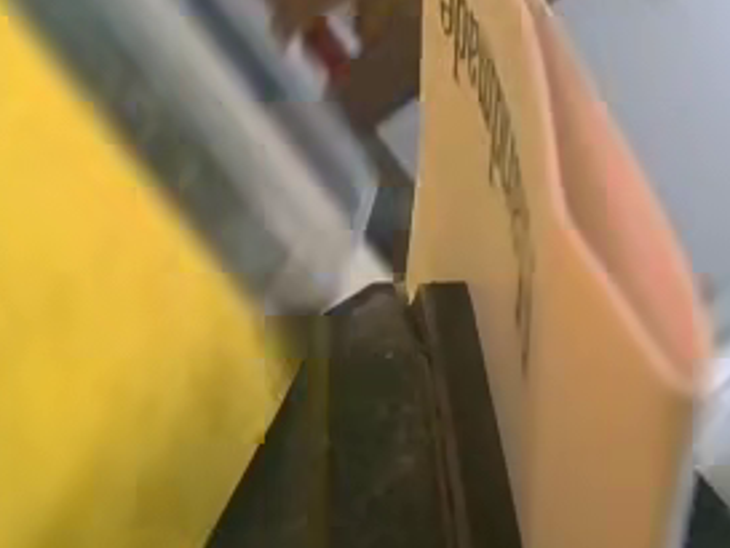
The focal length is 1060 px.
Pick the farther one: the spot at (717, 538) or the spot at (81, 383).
The spot at (81, 383)
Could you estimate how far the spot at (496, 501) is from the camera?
0.064 m
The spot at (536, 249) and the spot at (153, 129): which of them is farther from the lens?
The spot at (153, 129)
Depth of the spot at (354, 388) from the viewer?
0.071 m
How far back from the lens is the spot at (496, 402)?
0.069 m
